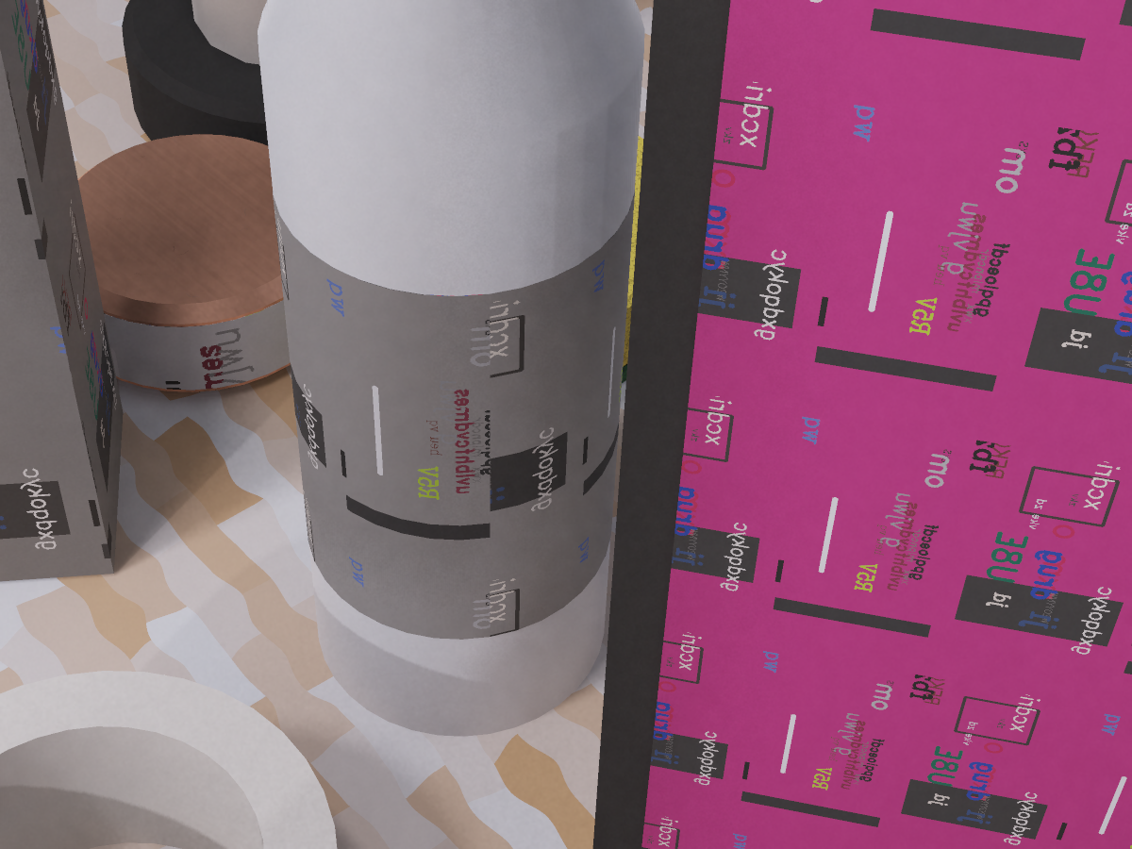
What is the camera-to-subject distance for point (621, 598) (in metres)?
0.31

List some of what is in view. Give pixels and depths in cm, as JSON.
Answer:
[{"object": "can", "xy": [188, 262], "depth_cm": 56.1}]

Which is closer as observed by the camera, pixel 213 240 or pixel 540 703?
pixel 540 703

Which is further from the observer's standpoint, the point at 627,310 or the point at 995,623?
the point at 627,310

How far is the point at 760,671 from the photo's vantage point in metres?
0.31

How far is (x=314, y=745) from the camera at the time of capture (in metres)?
0.49

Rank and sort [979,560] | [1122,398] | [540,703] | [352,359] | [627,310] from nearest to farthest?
[1122,398] < [979,560] < [352,359] < [540,703] < [627,310]

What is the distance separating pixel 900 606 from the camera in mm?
294

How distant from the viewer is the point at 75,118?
662mm

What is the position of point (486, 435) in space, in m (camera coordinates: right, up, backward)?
(-0.017, -0.002, -0.415)

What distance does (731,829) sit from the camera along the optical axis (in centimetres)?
34.6

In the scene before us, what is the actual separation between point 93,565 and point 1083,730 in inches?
11.77

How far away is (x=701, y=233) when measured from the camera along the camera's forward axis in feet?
0.82

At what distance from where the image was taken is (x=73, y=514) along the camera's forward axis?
50.7cm

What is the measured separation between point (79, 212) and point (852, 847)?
0.888 feet

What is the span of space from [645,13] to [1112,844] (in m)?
0.45

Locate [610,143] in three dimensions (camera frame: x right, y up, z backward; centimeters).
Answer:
(0.9, 5.4, -37.9)

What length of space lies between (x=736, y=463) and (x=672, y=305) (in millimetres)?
30
